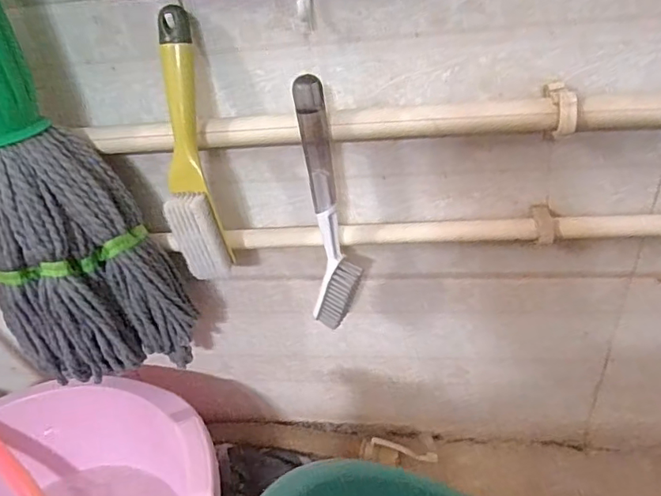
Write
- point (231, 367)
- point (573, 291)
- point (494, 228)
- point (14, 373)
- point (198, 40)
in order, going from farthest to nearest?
point (14, 373)
point (231, 367)
point (573, 291)
point (494, 228)
point (198, 40)

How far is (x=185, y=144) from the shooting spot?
42.1 cm

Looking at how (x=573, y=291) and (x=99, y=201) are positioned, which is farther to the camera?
(x=573, y=291)

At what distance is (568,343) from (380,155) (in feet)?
1.05

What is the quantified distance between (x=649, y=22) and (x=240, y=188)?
369 mm

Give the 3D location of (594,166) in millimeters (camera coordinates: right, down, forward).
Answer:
(231, -72, 448)

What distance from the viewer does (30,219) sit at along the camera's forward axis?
40.7 centimetres

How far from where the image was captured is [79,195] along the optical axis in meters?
0.42

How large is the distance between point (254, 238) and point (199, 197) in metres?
0.10

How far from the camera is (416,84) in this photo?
0.42 meters

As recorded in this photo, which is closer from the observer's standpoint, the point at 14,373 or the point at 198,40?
the point at 198,40

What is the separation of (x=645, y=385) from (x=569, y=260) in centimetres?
22.5

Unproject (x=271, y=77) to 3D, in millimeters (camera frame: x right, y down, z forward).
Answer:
(-50, -146, 437)

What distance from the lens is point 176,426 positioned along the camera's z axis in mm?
562

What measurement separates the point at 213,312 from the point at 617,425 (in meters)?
0.53

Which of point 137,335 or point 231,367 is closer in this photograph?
point 137,335

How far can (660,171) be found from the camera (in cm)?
44.7

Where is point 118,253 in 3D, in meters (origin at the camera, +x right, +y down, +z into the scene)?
(-0.187, 0.005, 0.452)

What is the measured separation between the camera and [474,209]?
0.49 m

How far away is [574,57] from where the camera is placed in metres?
0.40

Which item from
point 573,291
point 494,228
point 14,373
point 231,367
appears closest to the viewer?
point 494,228

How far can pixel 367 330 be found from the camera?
606 mm

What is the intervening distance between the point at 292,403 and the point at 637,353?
432mm
